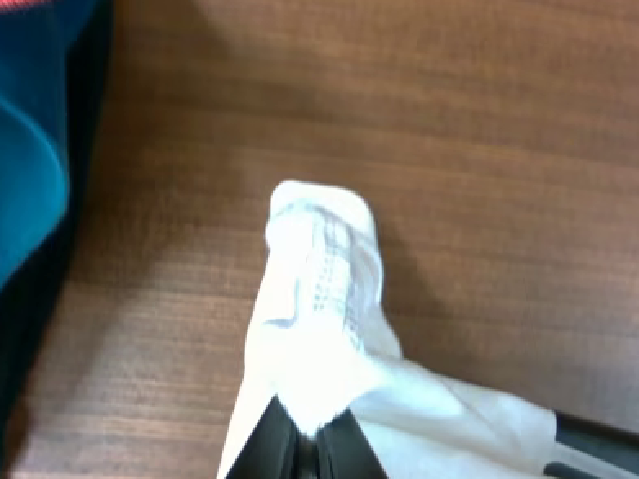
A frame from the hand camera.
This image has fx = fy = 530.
<question>Work out which of the surface at [430, 46] and the surface at [43, 435] is closer to the camera.
(a) the surface at [430, 46]
(b) the surface at [43, 435]</question>
<answer>b</answer>
<question>Estimate how far from the lens the surface at [597, 411] is.
(a) 308 millimetres
(b) 213 millimetres</question>
<answer>b</answer>
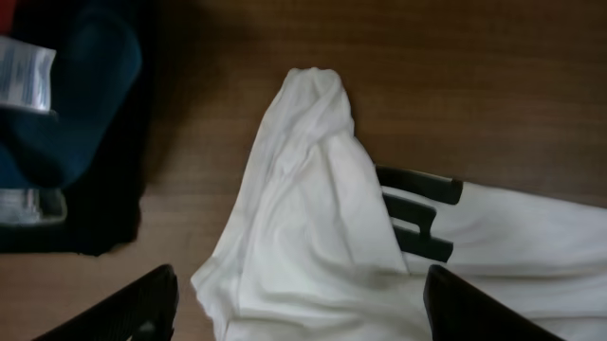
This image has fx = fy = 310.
<question>Estimate how far from the lens the surface at [588, 273] is.
(a) 430 millimetres
(b) 295 millimetres</question>
<answer>b</answer>
